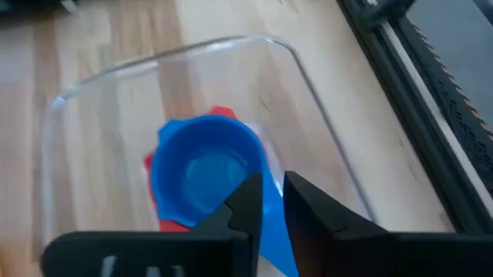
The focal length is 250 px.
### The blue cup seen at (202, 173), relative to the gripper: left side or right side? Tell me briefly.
Easy: left.

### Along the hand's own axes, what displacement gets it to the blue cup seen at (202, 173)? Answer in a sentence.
It's 0.049m to the left, 0.040m down and 0.083m forward in the gripper's frame.

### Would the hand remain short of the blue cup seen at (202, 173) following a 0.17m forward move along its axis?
No

